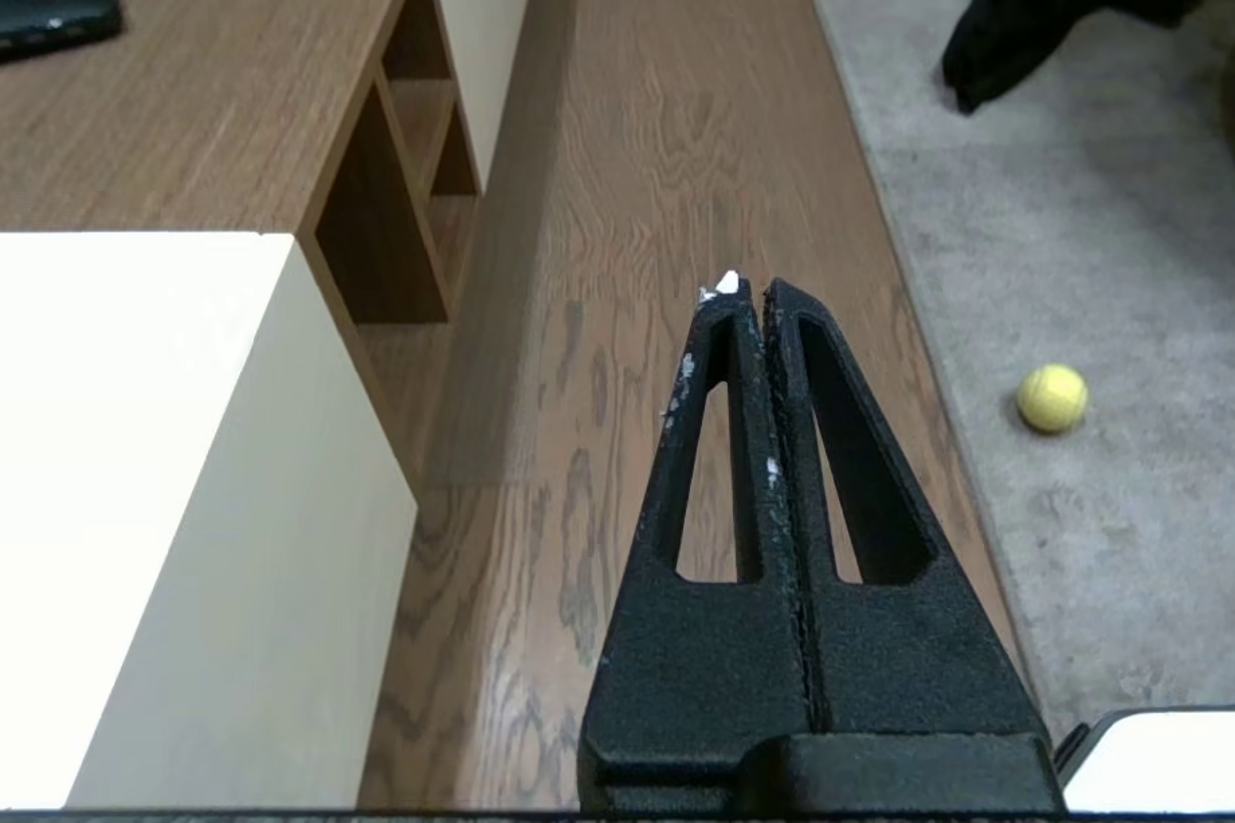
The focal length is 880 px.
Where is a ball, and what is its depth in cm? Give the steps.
Pixel: (1050, 391)
Edges: (1016, 398), (1088, 398)
Size in the image = 1088 - 1016 = 72 px
Physical size ~ 6.6 cm
Distance = focal length * physical size / size in the image = 880 * 6.6 / 72 = 80.7 cm
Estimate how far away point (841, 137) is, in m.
1.19
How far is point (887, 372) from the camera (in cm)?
93.0
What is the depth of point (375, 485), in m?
0.61
